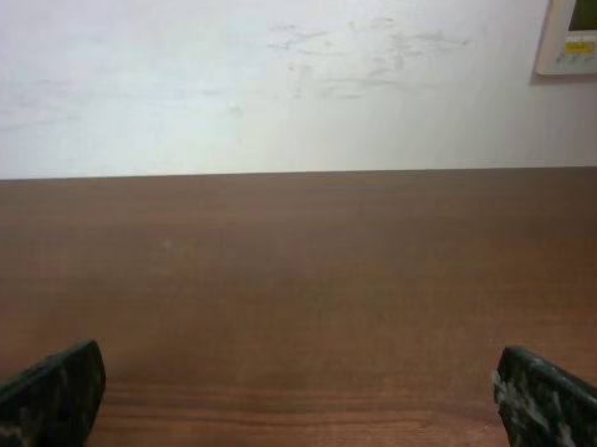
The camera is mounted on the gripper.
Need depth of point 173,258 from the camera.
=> Approx. 43.7 centimeters.
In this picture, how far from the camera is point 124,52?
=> Approx. 54.3 centimeters.
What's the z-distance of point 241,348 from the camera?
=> Approx. 32.5 centimeters.
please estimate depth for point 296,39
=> Approx. 53.3 centimeters.
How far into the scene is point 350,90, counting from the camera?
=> Approx. 56.6 centimeters.
